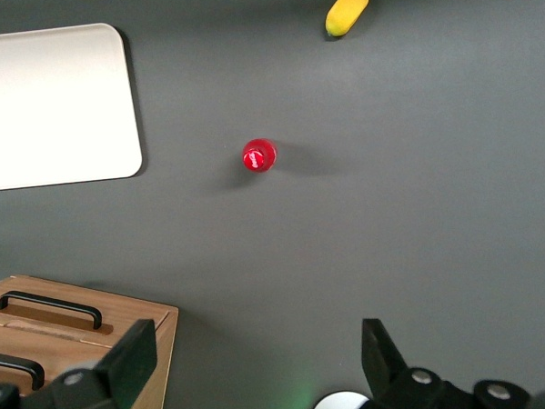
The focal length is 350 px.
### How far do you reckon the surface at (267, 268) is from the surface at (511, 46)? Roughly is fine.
About 0.59 m

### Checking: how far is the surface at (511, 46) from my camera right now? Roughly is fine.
About 0.59 m

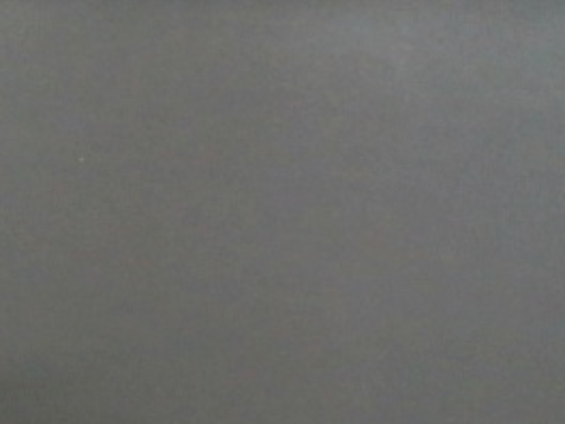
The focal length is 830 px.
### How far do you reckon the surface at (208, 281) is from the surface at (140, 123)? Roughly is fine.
About 0.13 m

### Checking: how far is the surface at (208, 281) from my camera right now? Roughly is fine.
About 0.63 m

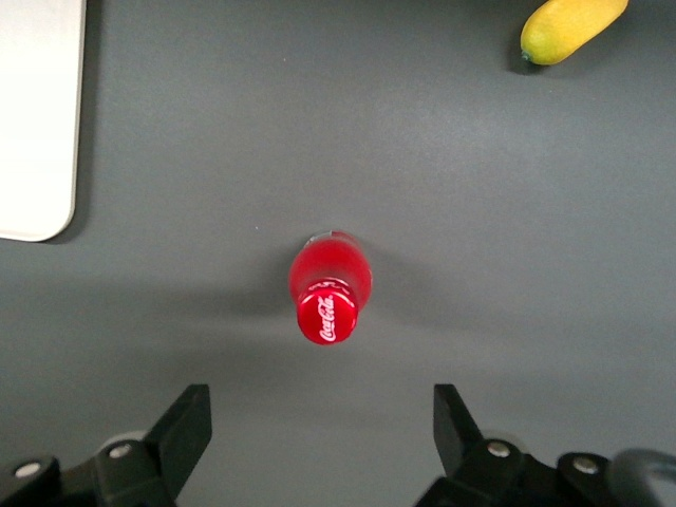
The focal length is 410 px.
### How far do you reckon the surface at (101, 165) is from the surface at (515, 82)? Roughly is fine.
About 0.36 m

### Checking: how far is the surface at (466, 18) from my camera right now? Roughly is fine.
About 0.34 m

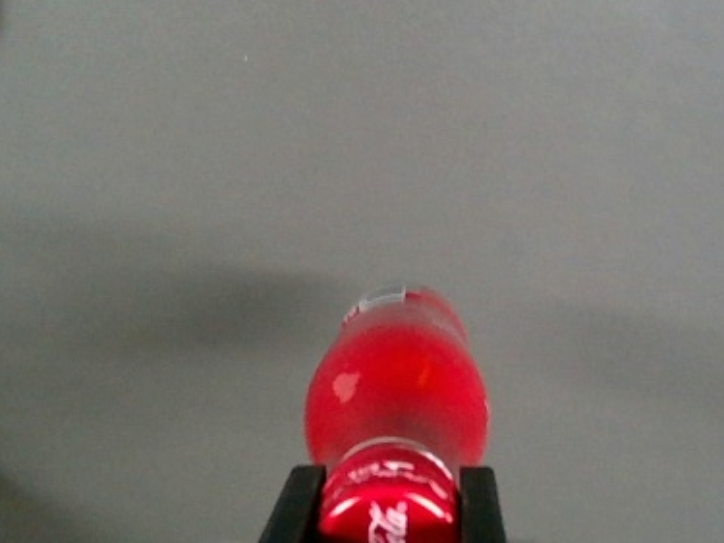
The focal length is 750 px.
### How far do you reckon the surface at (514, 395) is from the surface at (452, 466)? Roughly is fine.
About 0.37 m

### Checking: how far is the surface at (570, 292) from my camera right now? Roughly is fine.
About 0.50 m

